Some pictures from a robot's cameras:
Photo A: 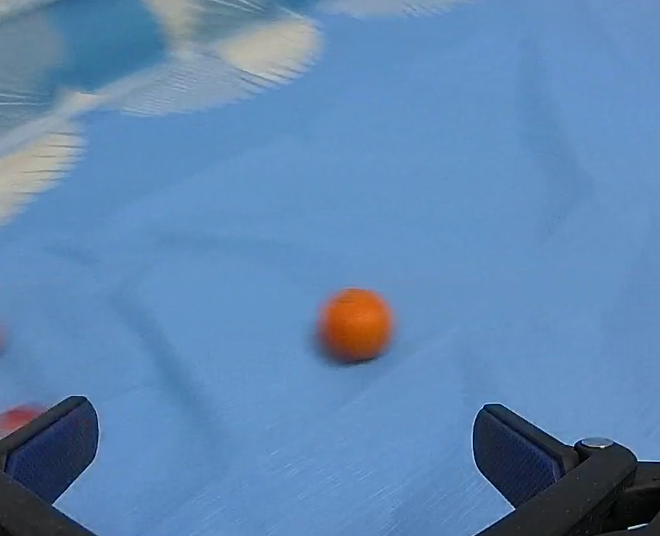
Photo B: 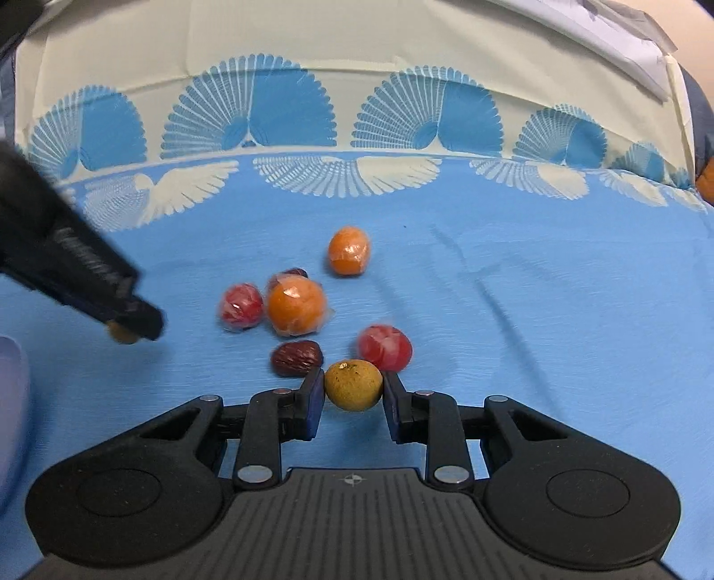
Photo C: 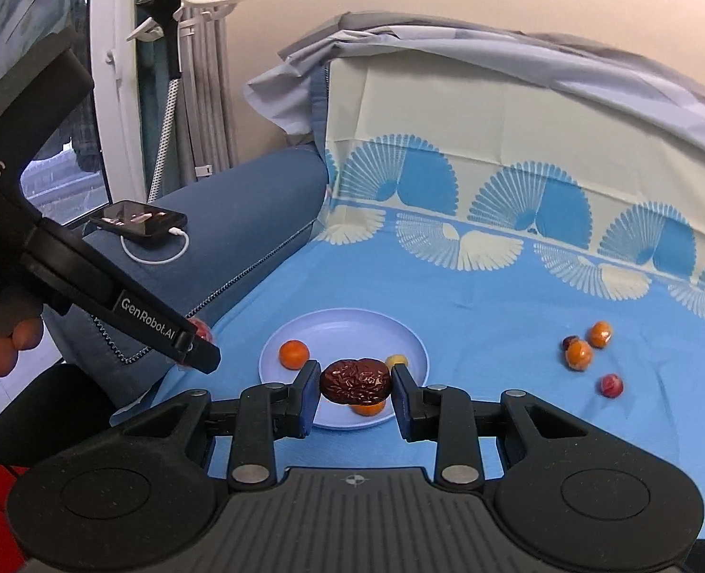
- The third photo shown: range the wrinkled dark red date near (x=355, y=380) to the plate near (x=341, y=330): 14 in.
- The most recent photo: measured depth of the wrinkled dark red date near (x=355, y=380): 5 in.
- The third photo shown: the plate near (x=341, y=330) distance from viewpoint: 19 in.
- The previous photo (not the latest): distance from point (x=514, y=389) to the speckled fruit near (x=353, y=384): 4 in.
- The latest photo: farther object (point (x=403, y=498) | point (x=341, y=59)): Point (x=341, y=59).
